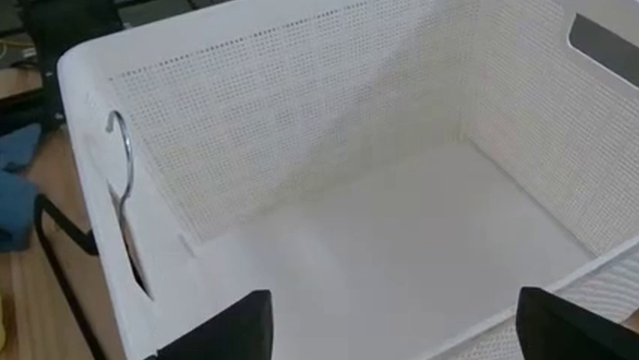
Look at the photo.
the basket at (363,239) left-right offset from the fingertips: left 0.5 centimeters
sensor-to-basket at (363,239) distance: 47.6 centimeters
